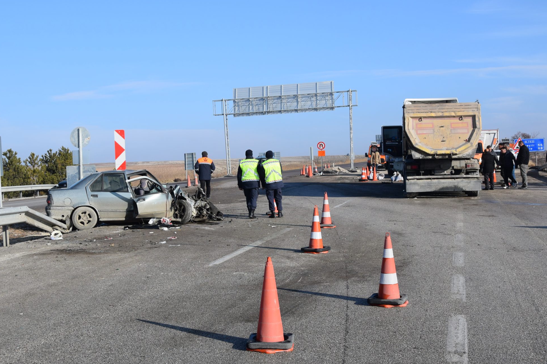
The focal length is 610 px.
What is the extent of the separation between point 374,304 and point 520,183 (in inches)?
1028

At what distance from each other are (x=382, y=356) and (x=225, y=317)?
6.20 ft

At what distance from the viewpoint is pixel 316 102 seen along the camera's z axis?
5058 centimetres

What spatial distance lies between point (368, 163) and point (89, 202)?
34.5m

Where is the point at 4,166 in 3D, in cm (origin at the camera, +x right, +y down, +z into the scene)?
(-1608, -93, 3618)

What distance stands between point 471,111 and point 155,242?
13866 mm

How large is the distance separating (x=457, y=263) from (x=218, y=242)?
4629 millimetres

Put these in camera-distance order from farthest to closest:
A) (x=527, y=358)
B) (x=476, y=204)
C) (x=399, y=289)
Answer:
(x=476, y=204) → (x=399, y=289) → (x=527, y=358)

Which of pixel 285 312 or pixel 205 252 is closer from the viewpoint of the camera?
pixel 285 312

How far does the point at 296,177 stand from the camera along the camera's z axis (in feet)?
140

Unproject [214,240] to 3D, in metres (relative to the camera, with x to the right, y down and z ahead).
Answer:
(-1.19, 1.18, 12.28)

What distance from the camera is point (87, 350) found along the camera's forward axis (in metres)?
5.29

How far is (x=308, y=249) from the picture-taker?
10.6m

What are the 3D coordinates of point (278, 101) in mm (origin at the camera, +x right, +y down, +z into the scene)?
(417, -6691, 51041)

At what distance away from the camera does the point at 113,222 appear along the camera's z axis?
48.4 feet

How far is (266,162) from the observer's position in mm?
16230

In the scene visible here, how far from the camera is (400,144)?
37228mm

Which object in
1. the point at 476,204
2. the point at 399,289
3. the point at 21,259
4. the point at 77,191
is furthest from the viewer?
the point at 476,204

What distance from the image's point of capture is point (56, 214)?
13.8 m

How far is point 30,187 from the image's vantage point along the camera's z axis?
87.4 feet

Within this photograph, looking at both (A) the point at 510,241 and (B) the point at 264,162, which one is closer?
(A) the point at 510,241

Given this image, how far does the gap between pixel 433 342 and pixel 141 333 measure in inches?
105

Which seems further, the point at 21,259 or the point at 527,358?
the point at 21,259
